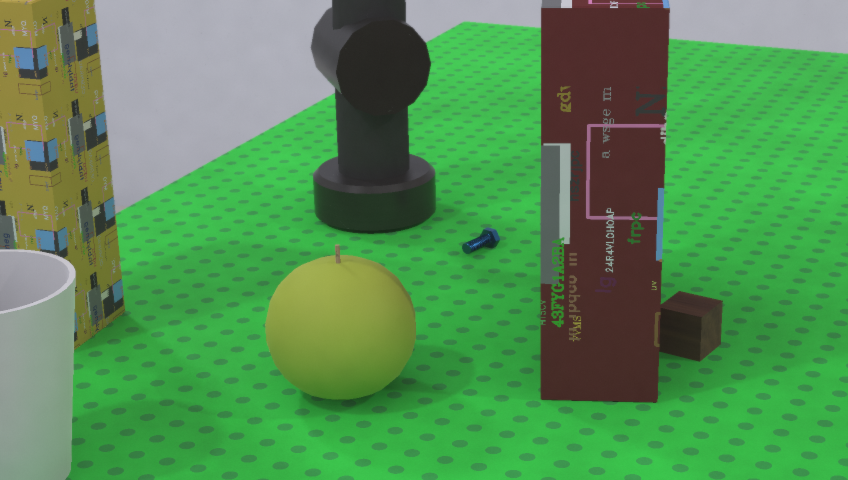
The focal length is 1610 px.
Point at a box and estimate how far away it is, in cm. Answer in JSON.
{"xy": [602, 197], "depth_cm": 83.1}
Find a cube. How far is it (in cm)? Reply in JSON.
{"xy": [690, 325], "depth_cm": 91.4}
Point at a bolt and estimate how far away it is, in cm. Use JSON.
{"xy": [482, 241], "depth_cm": 108.0}
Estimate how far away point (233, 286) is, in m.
1.039
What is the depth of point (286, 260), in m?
1.079
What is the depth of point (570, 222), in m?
0.838
